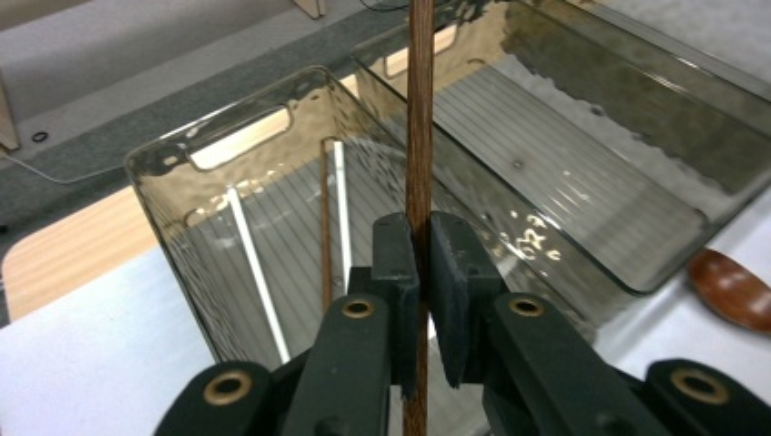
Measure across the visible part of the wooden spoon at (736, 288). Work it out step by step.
True size ≈ 3.6 cm
Endpoints: (718, 314), (749, 271)
Size in pixels = √((749 - 718)² + (314 - 271)²) = 53 px
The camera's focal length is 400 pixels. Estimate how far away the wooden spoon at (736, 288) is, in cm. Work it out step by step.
Distance from the camera = focal length × true size / size in pixels = 400 × 3.6 / 53 = 27.2 cm
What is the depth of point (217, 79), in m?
1.501
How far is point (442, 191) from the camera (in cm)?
29.7
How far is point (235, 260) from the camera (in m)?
0.296
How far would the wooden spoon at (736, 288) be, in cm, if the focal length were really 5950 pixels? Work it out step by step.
Distance from the camera = focal length × true size / size in pixels = 5950 × 3.6 / 53 = 404.2 cm
